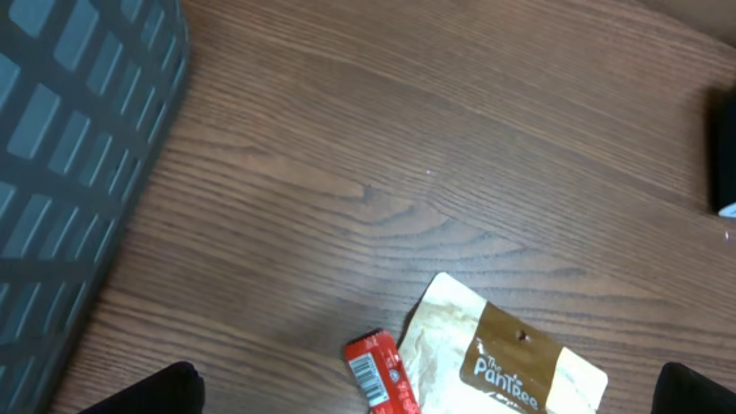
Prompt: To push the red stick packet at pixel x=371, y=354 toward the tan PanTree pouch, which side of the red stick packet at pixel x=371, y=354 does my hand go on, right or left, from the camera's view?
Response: Left

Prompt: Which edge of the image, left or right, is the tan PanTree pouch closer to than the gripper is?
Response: Right

